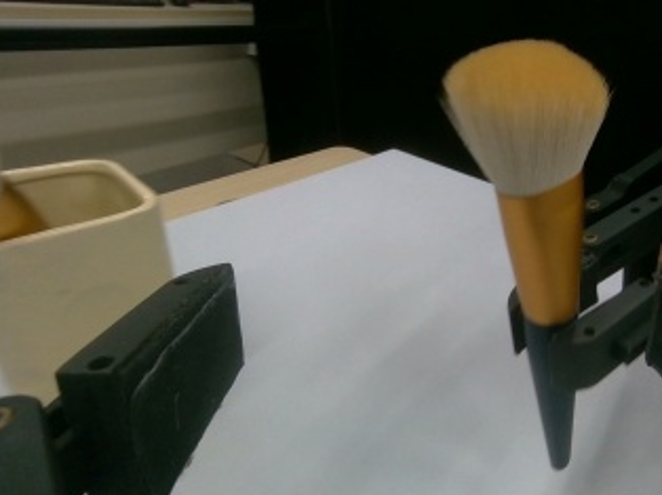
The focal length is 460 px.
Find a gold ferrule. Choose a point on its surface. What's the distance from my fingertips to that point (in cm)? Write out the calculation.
Where the fingertips would meet: at (436, 283), depth ≈ 11.4 cm
Gold ferrule: at (542, 215), depth ≈ 11.0 cm
Ahead = object depth − fingertip depth = 11.0 − 11.4 = -0.4 cm
Right of the fingertips ≈ 2.6 cm
Down from the fingertips ≈ -1.6 cm
Total distance = √(ahead² + right² + down²) = √((-0.4)² + 2.6² + (-1.6)²) = 3.1 cm
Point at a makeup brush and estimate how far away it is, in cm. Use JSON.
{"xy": [526, 104], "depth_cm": 9.3}
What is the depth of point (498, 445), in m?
0.252
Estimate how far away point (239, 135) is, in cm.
175.8
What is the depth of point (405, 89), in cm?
123.5
